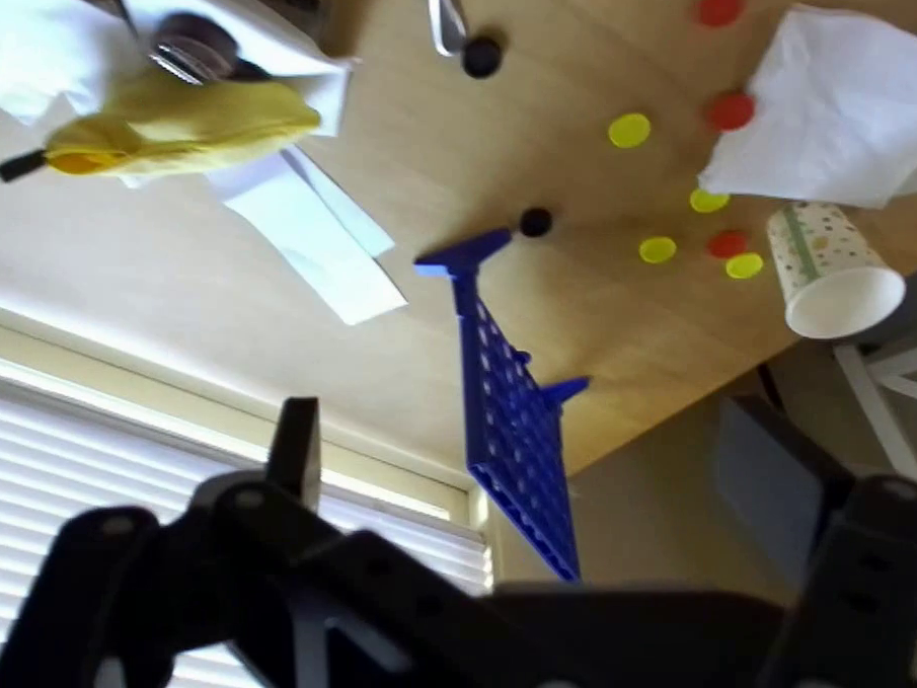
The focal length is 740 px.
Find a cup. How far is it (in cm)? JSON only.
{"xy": [830, 261], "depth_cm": 61.2}
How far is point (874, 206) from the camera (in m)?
0.66
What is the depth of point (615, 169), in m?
0.66
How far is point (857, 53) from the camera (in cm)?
55.3
